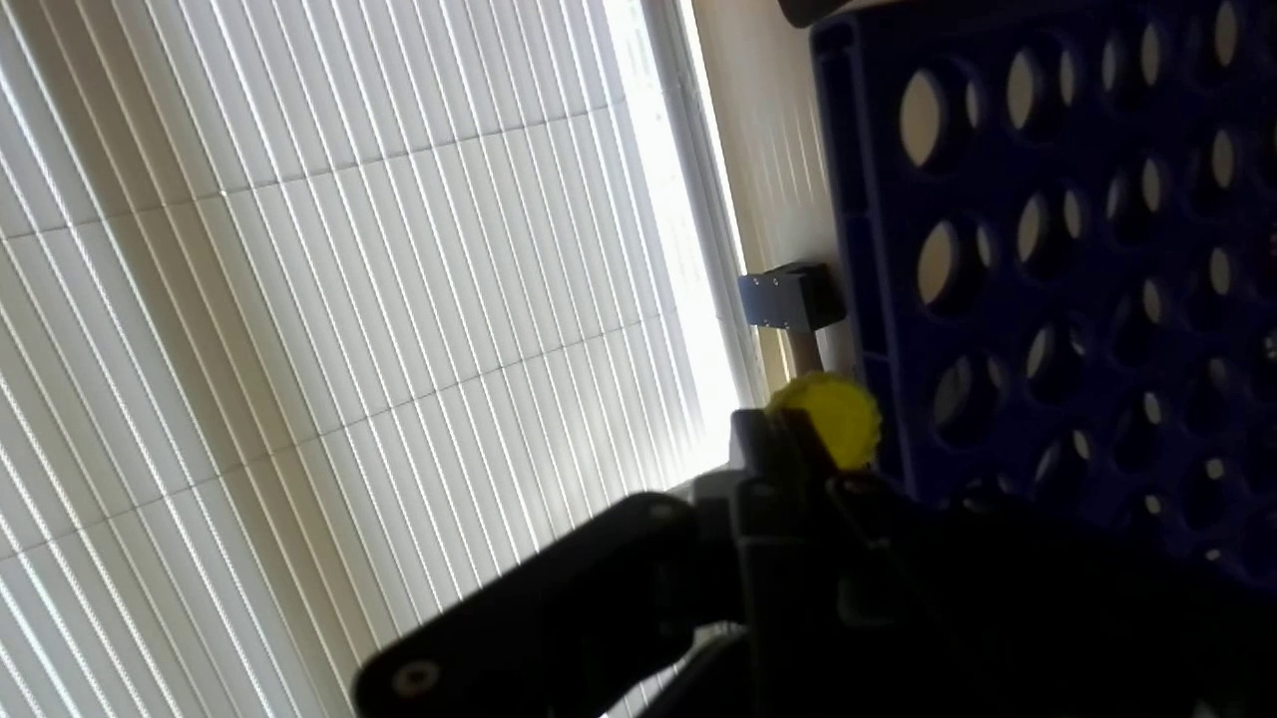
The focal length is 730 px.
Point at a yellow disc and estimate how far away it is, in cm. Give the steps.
Location: (840, 407)
Edge pixels: (792, 381), (875, 447)
Size in pixels = √((875 - 792)² + (447 - 381)²) = 106 px
Actual size ≈ 2.5 cm
Depth = focal length × actual size / size in pixels = 730 × 2.5 / 106 = 17.2 cm
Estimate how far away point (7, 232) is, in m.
0.526
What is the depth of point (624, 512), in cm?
11.8
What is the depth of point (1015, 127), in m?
0.171
